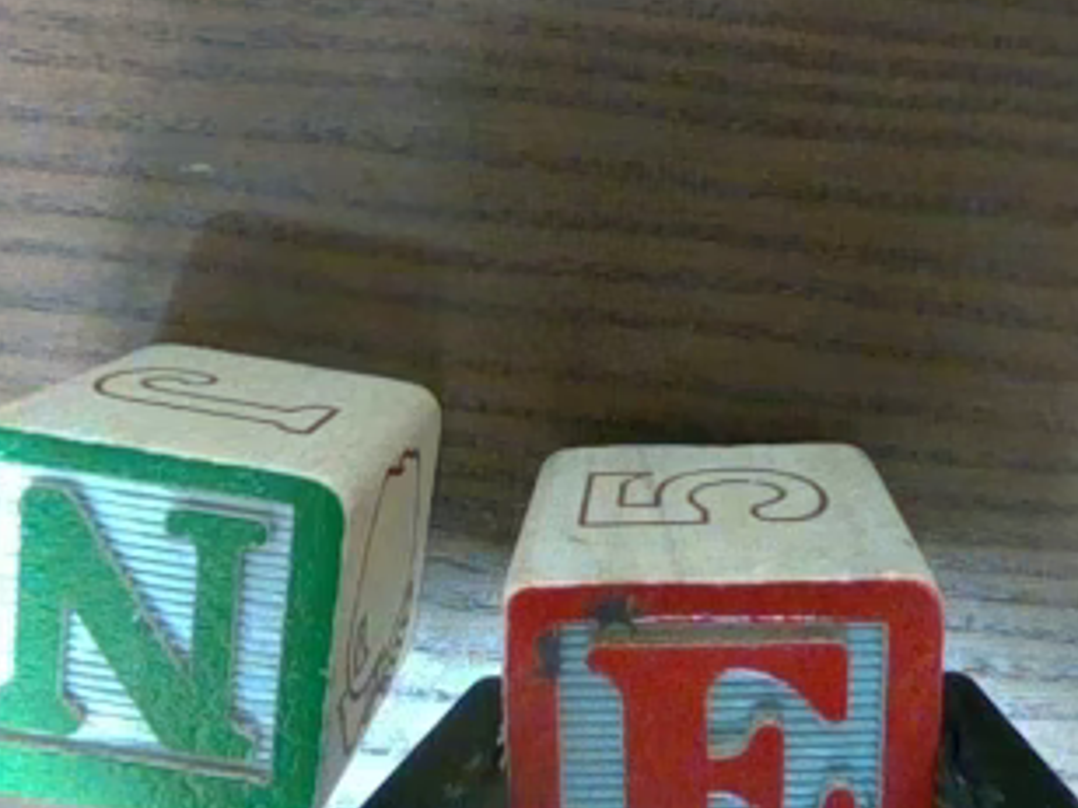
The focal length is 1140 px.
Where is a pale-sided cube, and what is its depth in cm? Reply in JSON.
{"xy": [719, 582], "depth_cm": 7.7}
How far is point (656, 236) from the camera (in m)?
0.107
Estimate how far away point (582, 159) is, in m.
0.106
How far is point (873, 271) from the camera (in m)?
0.108
